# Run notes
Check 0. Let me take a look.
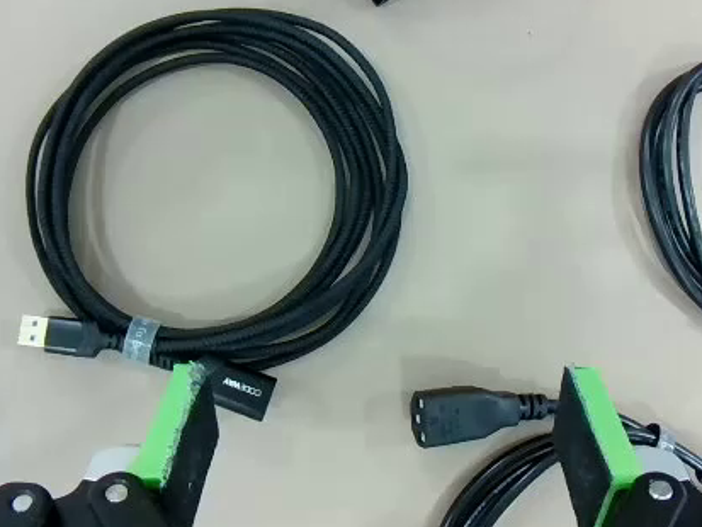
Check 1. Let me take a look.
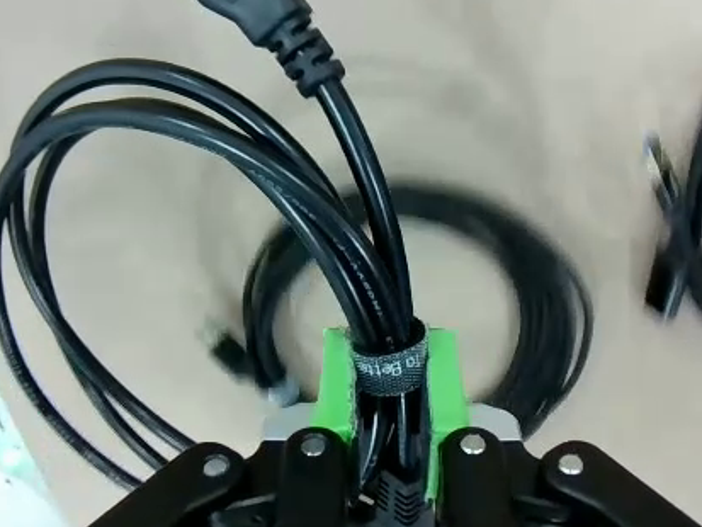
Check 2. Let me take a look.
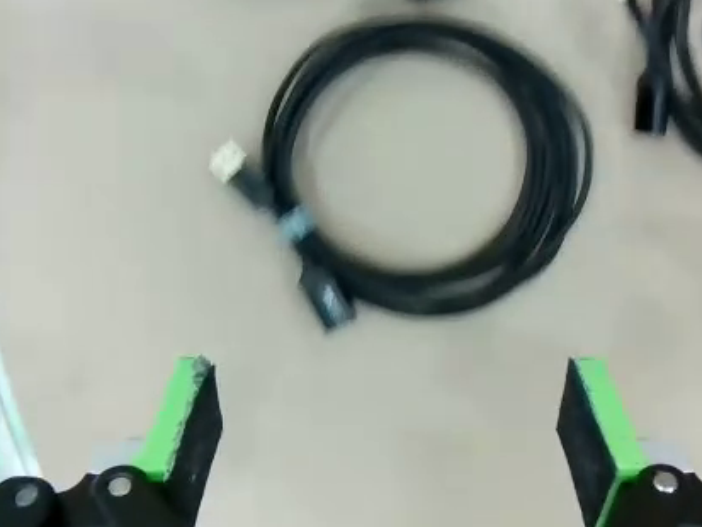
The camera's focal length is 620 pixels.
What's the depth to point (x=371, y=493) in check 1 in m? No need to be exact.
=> Point (x=371, y=493) in check 1 sits about 0.16 meters away.
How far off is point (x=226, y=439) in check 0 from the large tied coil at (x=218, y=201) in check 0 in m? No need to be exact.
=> It comes to 0.10 meters.
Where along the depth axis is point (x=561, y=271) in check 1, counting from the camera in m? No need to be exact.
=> It's roughly 0.25 meters from the lens.
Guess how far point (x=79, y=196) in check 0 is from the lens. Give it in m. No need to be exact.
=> Depth: 0.24 meters.
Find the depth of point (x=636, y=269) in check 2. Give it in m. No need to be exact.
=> Roughly 0.30 meters.
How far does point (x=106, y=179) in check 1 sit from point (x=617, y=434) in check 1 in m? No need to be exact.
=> About 0.28 meters, straight-line.
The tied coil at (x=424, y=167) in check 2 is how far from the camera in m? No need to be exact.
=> That's 0.30 meters.
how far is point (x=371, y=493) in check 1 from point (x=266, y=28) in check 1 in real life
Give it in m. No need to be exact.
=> Approximately 0.12 meters.
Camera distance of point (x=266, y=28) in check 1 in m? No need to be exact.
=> About 0.12 meters.
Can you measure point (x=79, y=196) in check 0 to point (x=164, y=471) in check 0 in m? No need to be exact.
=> About 0.17 meters.
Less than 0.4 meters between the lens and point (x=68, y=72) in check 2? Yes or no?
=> yes
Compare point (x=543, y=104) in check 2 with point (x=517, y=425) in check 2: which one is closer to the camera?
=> Point (x=543, y=104) in check 2, I think.
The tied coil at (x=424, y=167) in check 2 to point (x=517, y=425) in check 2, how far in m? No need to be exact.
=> The distance is about 0.15 meters.
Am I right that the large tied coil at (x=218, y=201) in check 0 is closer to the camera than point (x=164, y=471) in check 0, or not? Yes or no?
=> no
